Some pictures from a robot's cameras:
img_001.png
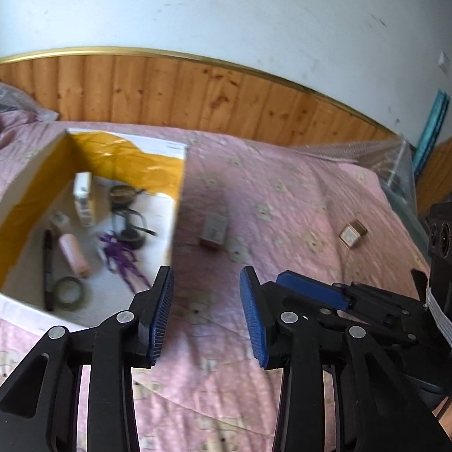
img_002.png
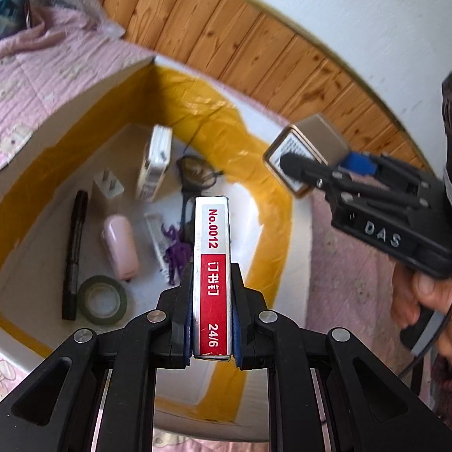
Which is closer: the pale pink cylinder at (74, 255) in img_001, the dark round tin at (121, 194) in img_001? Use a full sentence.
Between the pale pink cylinder at (74, 255) in img_001 and the dark round tin at (121, 194) in img_001, the one more in the foreground is the pale pink cylinder.
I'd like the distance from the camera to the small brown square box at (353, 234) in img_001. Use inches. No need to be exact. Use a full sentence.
From the lens, the small brown square box at (353, 234) in img_001 is about 18 inches away.
